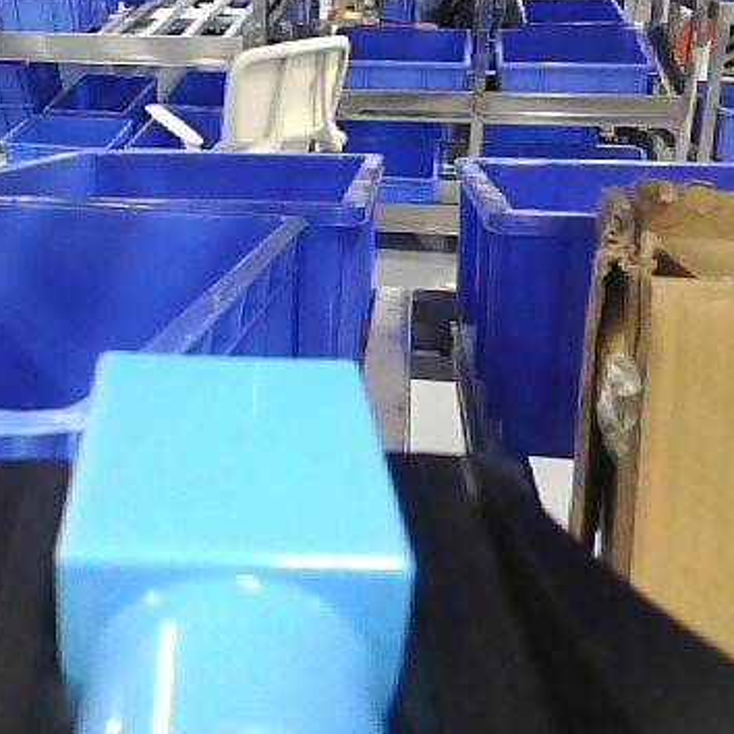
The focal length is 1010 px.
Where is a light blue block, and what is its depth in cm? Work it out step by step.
Position in the image: (235, 560)
Opposite edges: (57, 568), (411, 568)
Size in the image = 411 - 57 = 354 px
Physical size ~ 3.0 cm
Depth = focal length * physical size / size in the image = 1010 * 3.0 / 354 = 8.6 cm
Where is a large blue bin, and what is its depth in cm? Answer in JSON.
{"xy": [245, 177], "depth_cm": 112.6}
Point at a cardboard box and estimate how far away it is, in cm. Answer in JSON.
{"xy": [728, 450], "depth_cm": 34.6}
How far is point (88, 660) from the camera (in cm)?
8.6
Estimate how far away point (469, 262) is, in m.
0.920
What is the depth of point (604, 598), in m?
0.087
